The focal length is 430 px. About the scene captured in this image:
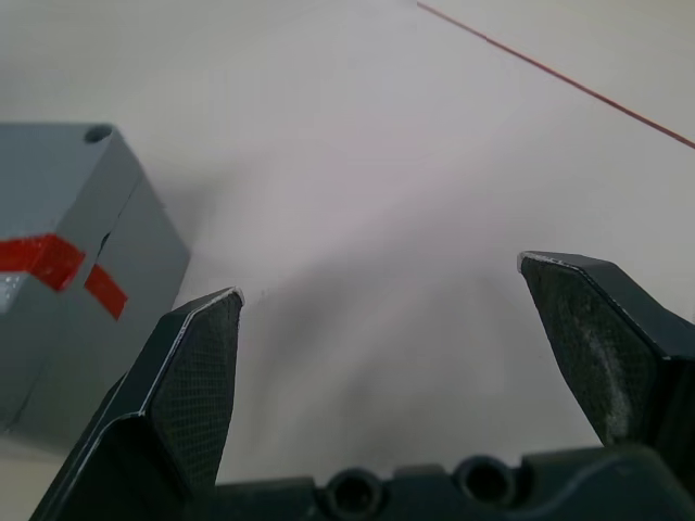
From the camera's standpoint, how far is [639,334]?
0.204 feet

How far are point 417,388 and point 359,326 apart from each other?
0.98 inches

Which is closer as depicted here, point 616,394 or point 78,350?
point 616,394

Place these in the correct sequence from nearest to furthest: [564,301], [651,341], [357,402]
[651,341] < [564,301] < [357,402]

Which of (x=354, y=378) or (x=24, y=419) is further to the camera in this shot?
(x=354, y=378)

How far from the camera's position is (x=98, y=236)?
106mm

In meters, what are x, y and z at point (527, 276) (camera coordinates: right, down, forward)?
(0.043, 0.004, 0.103)

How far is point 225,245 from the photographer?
151 millimetres

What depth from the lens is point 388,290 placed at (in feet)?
0.452

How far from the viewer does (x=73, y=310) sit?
0.096 m

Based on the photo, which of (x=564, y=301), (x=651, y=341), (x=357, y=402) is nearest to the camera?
(x=651, y=341)

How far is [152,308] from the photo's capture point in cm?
12.7

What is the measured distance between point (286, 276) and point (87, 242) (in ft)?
0.193

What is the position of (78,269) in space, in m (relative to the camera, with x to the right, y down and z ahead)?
(-0.062, 0.002, 0.098)

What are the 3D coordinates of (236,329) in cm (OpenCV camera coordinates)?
(-2.6, 1.6, 10.1)

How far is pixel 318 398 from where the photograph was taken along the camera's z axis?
0.117 m

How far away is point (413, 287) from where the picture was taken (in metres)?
0.138

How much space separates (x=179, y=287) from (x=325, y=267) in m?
0.049

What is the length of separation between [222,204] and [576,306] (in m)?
0.125

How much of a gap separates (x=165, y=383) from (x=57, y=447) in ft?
0.152

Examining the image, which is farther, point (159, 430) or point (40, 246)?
point (40, 246)

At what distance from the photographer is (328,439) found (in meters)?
0.111

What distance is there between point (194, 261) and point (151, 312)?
2.7cm
